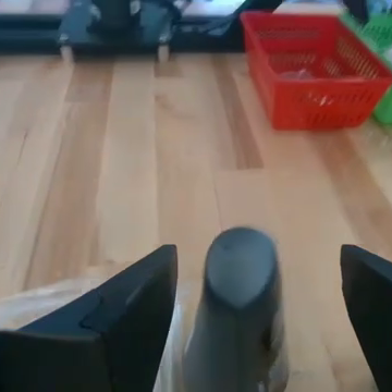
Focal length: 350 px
[request] What lateral correction lines the TCP up with the small dark bottle at (241, 294)?
[reply] 0.8 cm left, approximately.
